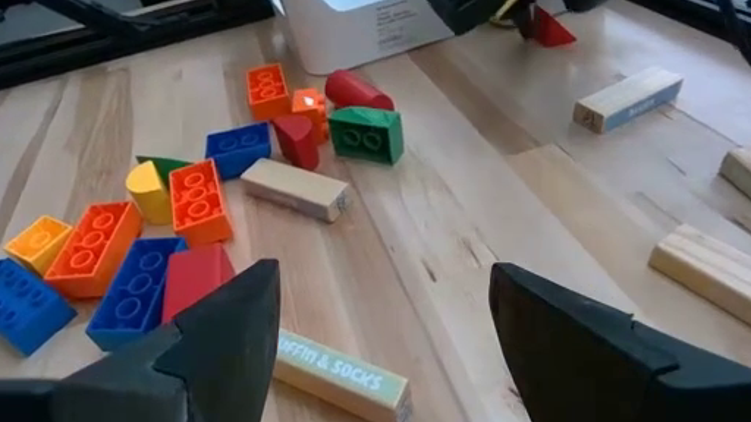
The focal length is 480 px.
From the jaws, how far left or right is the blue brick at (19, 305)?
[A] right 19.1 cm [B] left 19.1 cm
B
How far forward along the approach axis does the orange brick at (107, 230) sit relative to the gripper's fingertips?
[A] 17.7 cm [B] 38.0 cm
A
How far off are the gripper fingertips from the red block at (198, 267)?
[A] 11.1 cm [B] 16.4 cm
B
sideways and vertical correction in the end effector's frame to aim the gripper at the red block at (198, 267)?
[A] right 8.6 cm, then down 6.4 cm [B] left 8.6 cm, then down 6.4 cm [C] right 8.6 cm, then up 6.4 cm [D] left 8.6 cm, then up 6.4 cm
B
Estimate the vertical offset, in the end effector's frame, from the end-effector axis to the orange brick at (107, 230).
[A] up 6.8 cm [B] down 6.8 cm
B
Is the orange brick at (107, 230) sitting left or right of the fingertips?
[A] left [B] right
A
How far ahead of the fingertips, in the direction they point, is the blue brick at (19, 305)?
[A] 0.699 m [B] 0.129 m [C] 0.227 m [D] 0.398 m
B
